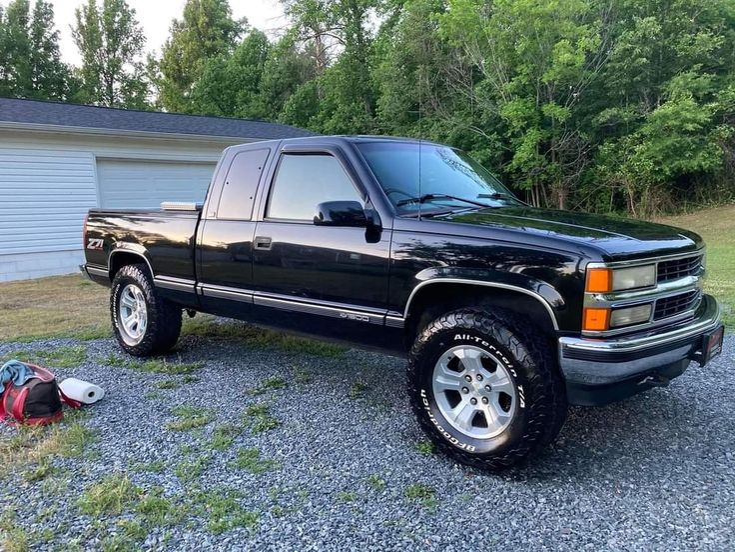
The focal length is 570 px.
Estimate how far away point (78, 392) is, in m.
4.383
